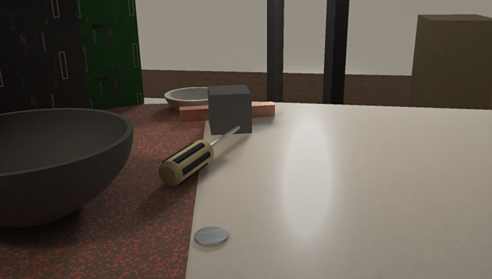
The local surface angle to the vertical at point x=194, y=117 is 0 degrees.
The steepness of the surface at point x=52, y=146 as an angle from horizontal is 53 degrees.
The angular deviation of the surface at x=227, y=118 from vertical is 0 degrees.
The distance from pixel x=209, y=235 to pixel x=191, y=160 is 8.2 cm.
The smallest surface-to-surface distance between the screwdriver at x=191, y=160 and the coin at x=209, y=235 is 5.8 cm.
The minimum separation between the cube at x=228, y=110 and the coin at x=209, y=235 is 17.2 cm.
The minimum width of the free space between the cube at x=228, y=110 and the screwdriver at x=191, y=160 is 1.2 cm.
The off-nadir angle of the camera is 71 degrees.
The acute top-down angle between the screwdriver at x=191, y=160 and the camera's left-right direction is 67 degrees.
